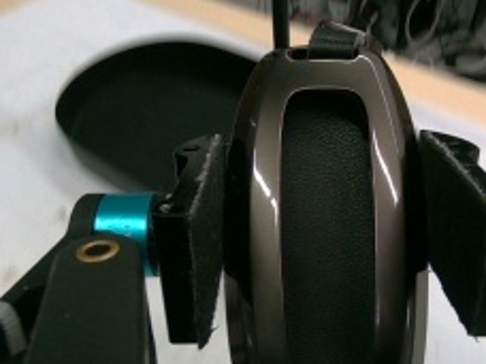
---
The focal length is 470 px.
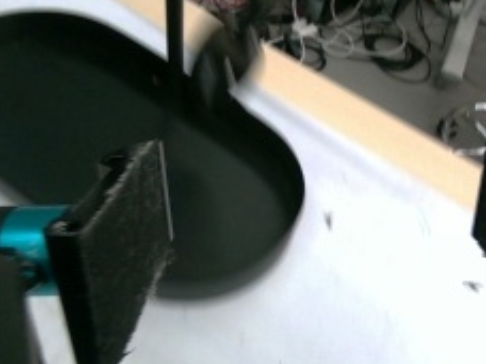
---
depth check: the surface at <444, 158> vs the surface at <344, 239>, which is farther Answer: The surface at <444, 158>
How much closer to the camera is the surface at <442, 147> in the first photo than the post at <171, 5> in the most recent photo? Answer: 22.7 cm
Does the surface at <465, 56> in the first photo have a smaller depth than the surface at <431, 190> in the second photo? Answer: No
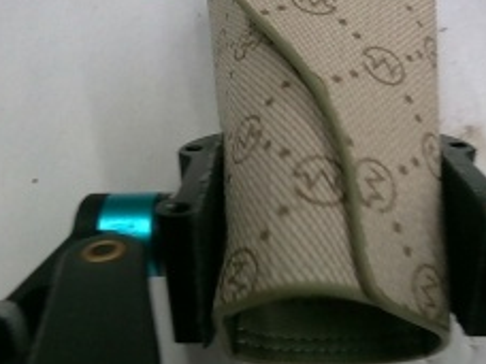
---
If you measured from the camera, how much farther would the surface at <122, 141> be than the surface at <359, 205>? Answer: Roughly 8.0 cm
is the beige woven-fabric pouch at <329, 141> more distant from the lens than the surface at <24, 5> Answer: No
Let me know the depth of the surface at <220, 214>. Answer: Roughly 9.5 cm
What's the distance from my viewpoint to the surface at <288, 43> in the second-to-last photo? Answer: Roughly 148.0 cm
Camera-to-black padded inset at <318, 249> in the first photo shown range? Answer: Roughly 9.3 cm
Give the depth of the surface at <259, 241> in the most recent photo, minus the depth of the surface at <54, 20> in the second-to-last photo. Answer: -31.8 cm
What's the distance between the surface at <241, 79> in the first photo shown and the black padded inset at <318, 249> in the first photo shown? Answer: Roughly 32.0 cm
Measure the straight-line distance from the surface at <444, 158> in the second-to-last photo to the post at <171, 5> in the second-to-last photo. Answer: Roughly 25.4 cm
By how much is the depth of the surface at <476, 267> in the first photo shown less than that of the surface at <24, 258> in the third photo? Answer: 7.3 cm
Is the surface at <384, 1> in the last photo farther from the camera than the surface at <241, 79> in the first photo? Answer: No
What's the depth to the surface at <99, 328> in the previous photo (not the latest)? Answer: Roughly 8.0 cm
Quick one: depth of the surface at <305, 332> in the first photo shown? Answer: Roughly 9.1 cm
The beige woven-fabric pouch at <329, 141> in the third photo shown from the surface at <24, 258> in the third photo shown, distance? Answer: Roughly 10.8 cm
